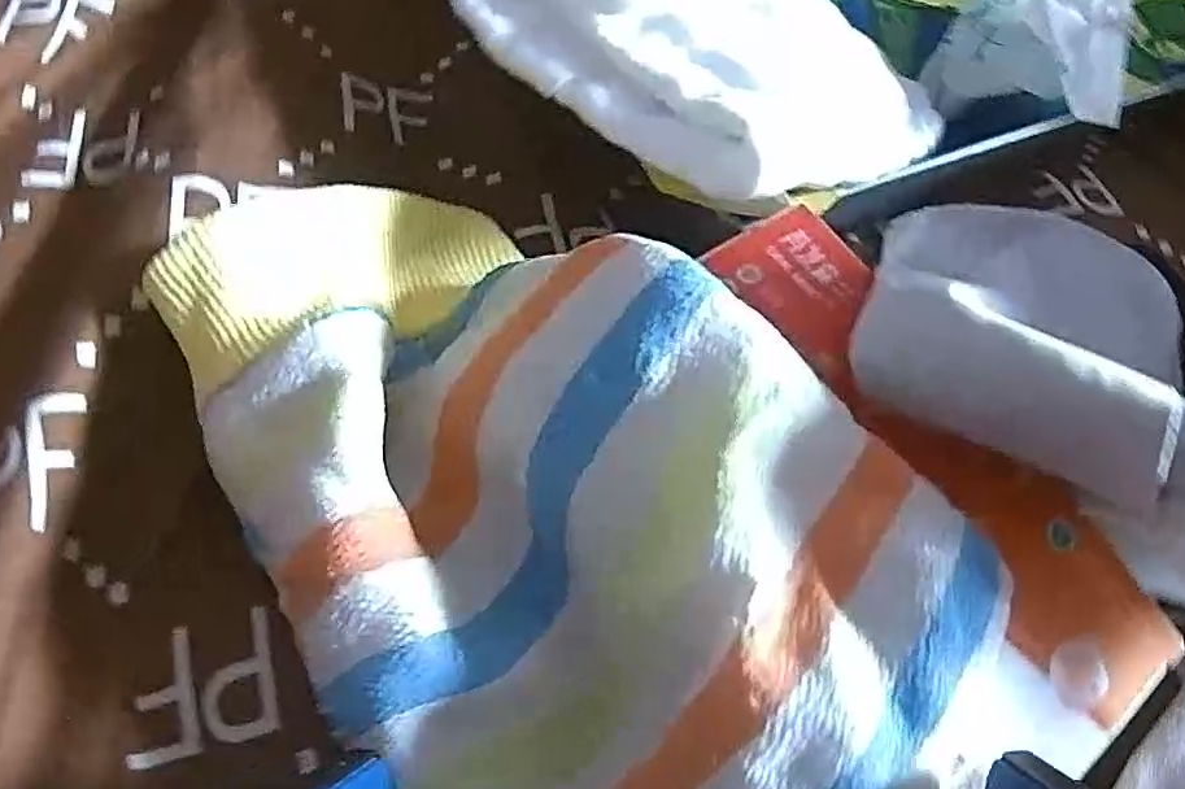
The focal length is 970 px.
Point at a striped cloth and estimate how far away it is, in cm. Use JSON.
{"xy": [662, 641], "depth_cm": 15.1}
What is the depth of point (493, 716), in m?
0.154
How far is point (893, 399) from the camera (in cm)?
16.9
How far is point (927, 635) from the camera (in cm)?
15.3
